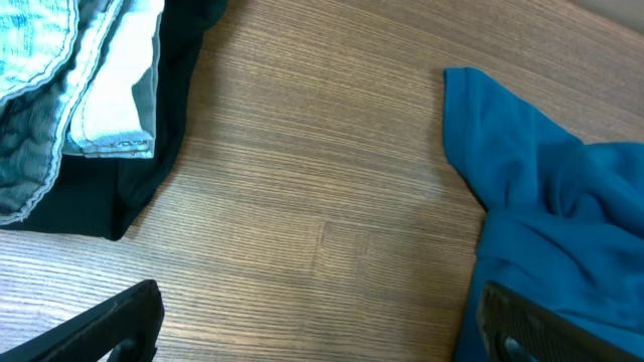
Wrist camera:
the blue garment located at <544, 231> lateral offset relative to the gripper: Right by 16.9 centimeters.
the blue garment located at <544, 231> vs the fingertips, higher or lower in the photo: Higher.
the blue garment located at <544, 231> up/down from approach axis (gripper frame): Down by 6.9 centimeters.
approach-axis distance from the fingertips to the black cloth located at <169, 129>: 13.2 centimeters.
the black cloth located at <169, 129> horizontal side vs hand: Left.
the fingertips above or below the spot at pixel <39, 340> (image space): Above.
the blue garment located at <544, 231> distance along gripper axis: 13.3 centimeters.
